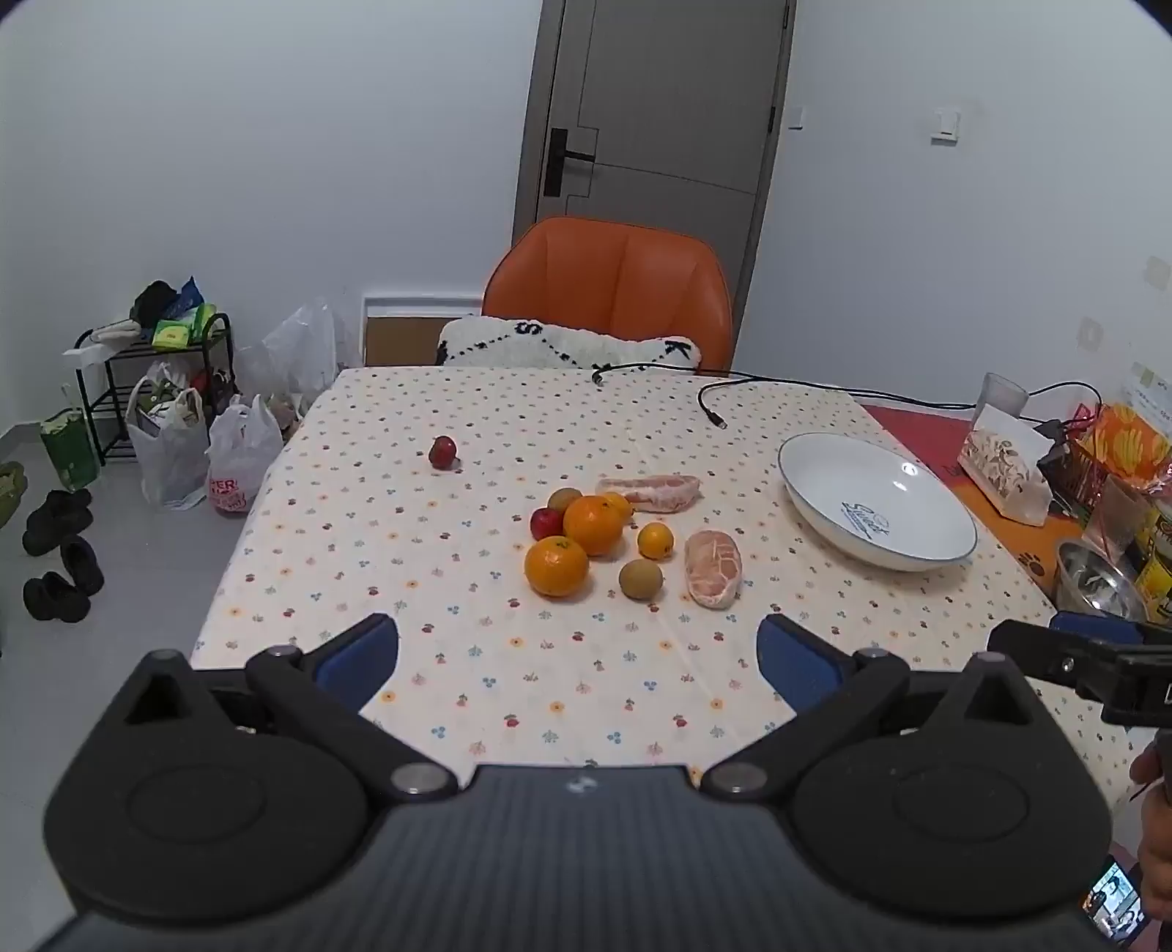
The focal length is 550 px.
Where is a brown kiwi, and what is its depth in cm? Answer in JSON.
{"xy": [641, 580], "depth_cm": 33.7}
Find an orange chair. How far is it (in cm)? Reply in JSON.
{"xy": [607, 285], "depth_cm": 102.1}
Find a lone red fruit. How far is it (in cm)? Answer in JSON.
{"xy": [443, 452], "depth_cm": 43.7}
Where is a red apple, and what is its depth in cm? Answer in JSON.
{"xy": [546, 523], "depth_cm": 37.4}
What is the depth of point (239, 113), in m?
1.177
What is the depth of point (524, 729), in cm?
25.4
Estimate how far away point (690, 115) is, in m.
1.491
